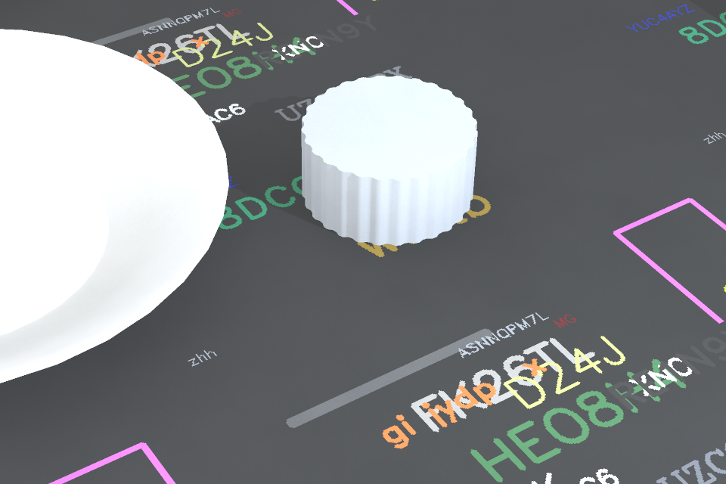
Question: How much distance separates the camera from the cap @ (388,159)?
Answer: The cap @ (388,159) sits about 0.518 meters away.

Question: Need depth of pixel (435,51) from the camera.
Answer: 0.616 meters.

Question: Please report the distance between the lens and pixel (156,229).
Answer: Depth: 0.514 meters.

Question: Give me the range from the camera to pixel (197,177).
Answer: Roughly 0.522 meters.

